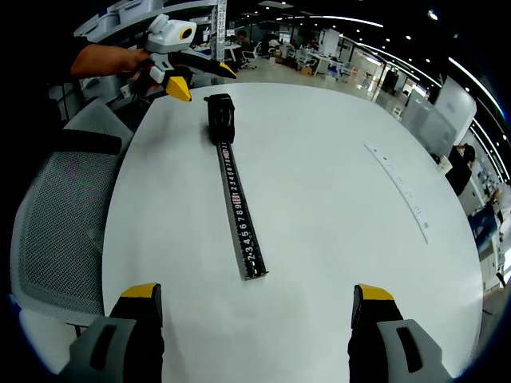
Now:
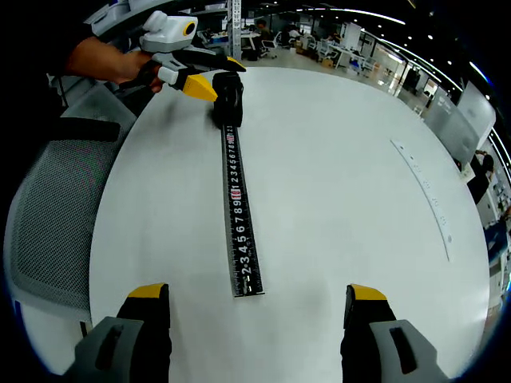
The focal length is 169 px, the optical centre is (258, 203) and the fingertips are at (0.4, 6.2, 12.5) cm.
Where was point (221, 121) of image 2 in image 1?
[216, 139]
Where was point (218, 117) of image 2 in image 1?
[214, 136]
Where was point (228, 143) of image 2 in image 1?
[225, 157]
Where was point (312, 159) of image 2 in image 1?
[296, 168]
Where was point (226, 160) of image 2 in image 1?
[225, 173]
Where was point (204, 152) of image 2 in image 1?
[201, 164]
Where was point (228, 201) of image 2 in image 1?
[231, 206]
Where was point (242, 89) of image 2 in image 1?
[233, 109]
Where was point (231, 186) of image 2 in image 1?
[231, 193]
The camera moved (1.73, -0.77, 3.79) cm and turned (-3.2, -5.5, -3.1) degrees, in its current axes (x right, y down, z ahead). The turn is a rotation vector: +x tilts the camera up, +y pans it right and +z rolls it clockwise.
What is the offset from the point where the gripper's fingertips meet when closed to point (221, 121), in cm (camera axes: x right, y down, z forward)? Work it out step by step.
In image 1: (216, 139)
Lens distortion: small
With the camera's turn undone = (216, 139) rotated by (3.2, 5.5, 3.1) degrees = (236, 127)
Shift in x = 236 - 221 = 15 px
Pixels from centre = 236 - 258 = -22 px
Depth = (focal length * move right - pixels from centre * move ahead) / shift = (169 * 1.73 - (-22) * 3.79) / 15 = (292.37 - (-83.38)) / 15 = 375.75 / 15 = 25.1 cm
Right of the camera ~ -6.0 cm
Down from the camera ~ -13.5 cm
Offset = (right, down, depth) - fingertips = (-6.0, -13.5, 25.1) - (0.4, 6.2, 12.5) = (-6.4, -19.7, 12.6) cm
If I closed now, would that point be between the fingertips? no
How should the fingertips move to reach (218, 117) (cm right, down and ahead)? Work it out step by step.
In image 1: (214, 136)
Lens distortion: significant, but it mostly cancels in the depth
With the camera's turn undone = (214, 136) rotated by (3.2, 5.5, 3.1) degrees = (234, 124)
Shift in x = 234 - 218 = 16 px
Pixels from centre = 234 - 258 = -24 px
Depth = (focal length * move right - pixels from centre * move ahead) / shift = (169 * 1.73 - (-24) * 3.79) / 16 = (292.37 - (-90.96)) / 16 = 383.33 / 16 = 24.0 cm
Right of the camera ~ -6.3 cm
Down from the camera ~ -13.7 cm
Offset = (right, down, depth) - fingertips = (-6.3, -13.7, 24.0) - (0.4, 6.2, 12.5) = (-6.7, -19.9, 11.5) cm
If I closed now, would that point be between the fingertips? no
